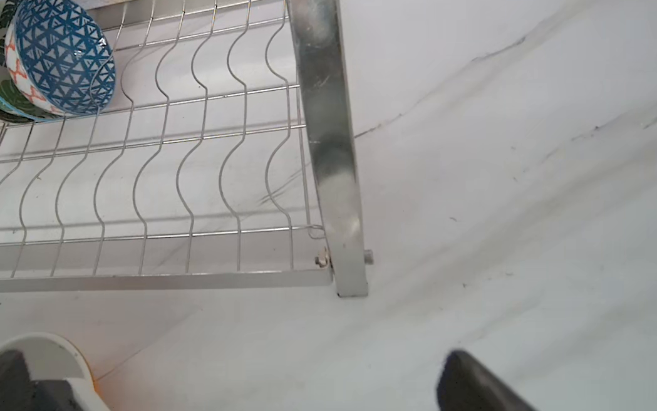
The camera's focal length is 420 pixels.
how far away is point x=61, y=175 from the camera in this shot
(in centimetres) 38.6 cm.
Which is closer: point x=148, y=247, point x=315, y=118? Point x=315, y=118.
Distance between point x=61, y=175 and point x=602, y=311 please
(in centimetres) 44.7 cm.
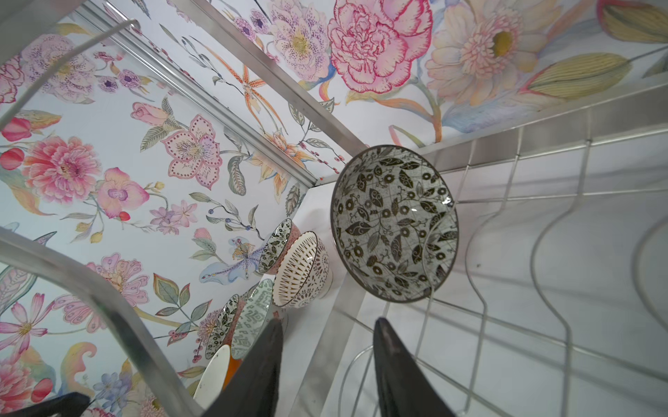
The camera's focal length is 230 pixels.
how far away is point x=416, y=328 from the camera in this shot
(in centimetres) 21.6 cm.
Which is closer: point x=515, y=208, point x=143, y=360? Point x=143, y=360.
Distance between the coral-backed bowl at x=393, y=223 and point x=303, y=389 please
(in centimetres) 15.8 cm.
